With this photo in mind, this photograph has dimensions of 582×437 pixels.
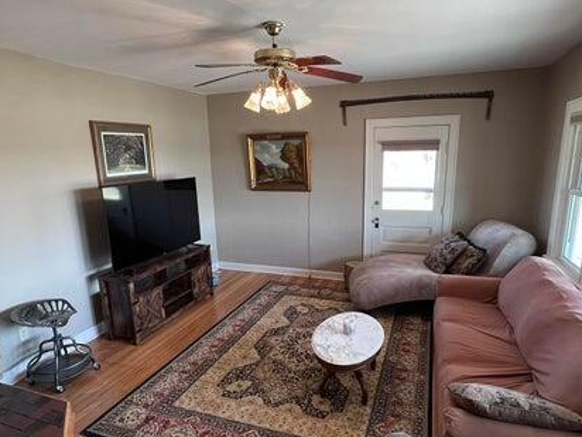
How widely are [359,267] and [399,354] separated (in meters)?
1.19

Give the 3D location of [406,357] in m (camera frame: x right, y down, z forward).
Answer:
(0.94, 1.12, 2.87)

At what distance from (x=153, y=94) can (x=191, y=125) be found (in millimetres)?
673

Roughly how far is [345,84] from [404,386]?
327 cm

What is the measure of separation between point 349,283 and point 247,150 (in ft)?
7.16

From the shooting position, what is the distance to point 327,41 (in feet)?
8.70

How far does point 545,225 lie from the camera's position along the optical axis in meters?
3.33

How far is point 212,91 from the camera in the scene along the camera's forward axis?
4.65 m

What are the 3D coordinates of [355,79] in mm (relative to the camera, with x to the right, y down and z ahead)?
(452, -952, 2551)

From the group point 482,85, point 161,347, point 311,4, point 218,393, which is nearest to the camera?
point 311,4

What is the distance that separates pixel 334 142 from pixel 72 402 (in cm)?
357

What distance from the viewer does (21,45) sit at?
2.65 m

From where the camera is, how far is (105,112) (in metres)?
3.50

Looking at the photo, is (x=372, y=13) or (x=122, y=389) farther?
(x=122, y=389)

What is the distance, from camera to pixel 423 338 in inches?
123

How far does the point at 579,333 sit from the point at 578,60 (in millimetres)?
2195

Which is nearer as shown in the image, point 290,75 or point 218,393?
point 218,393

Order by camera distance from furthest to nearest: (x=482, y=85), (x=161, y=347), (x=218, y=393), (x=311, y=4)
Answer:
(x=482, y=85) → (x=161, y=347) → (x=218, y=393) → (x=311, y=4)

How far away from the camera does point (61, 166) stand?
10.2ft

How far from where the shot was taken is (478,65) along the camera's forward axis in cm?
351

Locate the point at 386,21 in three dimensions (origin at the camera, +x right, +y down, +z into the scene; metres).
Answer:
(0.59, -1.20, 2.26)

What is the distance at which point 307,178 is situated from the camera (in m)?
4.63
